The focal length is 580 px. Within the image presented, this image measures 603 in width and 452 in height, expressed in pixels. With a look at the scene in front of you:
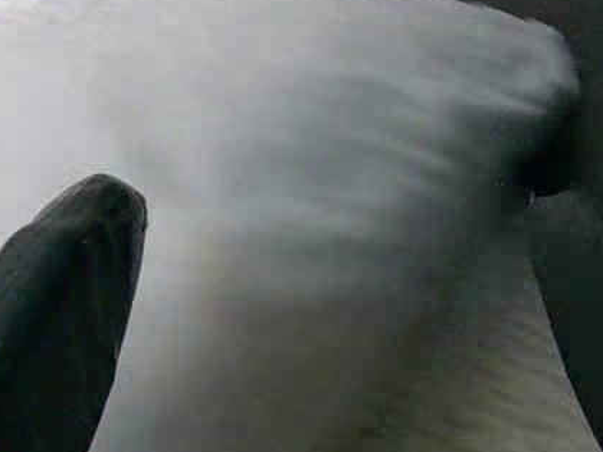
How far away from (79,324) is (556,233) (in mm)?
71

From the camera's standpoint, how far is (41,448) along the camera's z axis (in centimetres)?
6.7

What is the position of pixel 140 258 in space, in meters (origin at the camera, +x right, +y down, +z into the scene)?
(-0.028, 0.006, 0.103)

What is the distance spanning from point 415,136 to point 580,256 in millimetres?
218

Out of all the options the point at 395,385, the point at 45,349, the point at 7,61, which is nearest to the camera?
the point at 45,349

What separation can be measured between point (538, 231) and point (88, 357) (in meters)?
0.07

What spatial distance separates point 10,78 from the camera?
0.23 m

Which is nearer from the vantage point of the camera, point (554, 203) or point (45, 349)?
point (45, 349)

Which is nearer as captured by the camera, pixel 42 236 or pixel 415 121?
pixel 42 236

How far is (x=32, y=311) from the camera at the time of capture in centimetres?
6.4

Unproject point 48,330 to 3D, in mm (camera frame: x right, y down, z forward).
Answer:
(-28, 11, 65)

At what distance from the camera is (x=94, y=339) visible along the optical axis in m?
0.08

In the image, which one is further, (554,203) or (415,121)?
(415,121)

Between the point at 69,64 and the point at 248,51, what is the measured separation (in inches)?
3.24

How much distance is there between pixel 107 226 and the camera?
8.2 cm

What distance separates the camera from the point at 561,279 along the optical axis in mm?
92

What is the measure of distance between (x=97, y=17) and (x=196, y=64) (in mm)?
66

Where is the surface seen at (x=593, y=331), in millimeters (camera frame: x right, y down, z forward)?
(40, 14, 83)

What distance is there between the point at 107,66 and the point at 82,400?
19.4cm

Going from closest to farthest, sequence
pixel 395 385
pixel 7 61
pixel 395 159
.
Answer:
pixel 7 61 → pixel 395 159 → pixel 395 385

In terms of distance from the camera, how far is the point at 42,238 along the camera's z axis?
0.242 feet

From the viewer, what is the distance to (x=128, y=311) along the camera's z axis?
0.319 feet

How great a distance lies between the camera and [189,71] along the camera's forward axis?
0.25 meters
